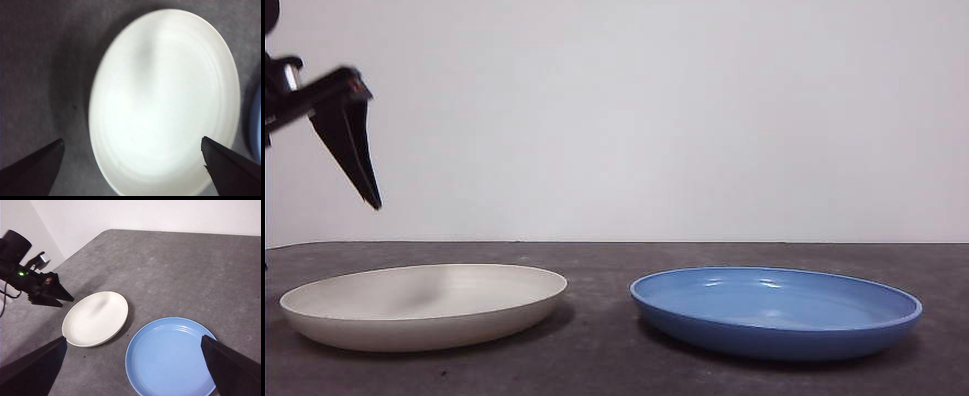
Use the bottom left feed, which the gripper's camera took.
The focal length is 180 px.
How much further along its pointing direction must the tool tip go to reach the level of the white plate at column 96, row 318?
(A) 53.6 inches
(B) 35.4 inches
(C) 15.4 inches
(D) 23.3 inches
C
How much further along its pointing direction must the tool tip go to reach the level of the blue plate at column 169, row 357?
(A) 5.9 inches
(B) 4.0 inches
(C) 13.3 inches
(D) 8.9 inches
D
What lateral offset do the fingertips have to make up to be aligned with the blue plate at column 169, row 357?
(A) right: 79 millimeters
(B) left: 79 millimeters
A
